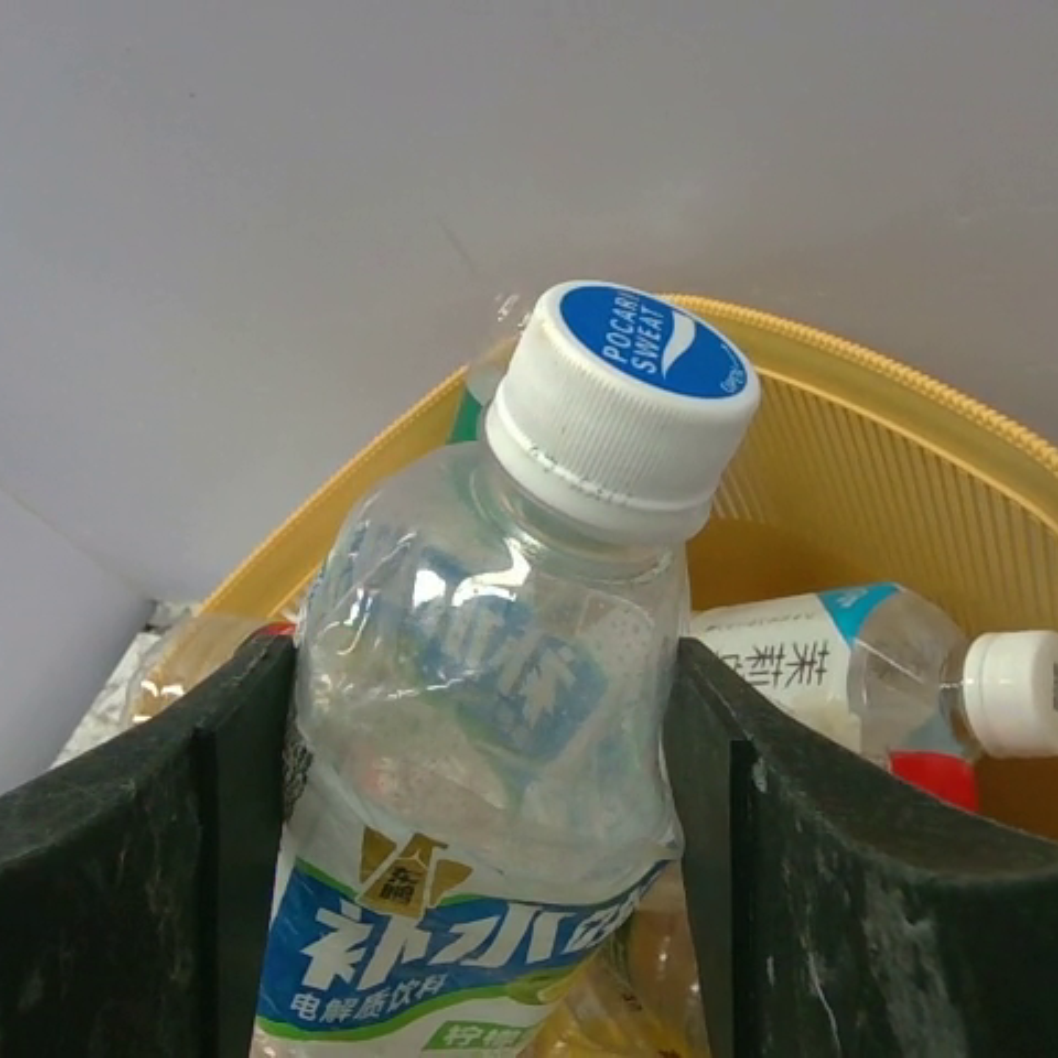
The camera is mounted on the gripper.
What's the white cap at (629, 395)'s width (cm)?

3.2 centimetres

What's the range from the camera to the blue label at (662, 347) (cm)?

13.0 centimetres

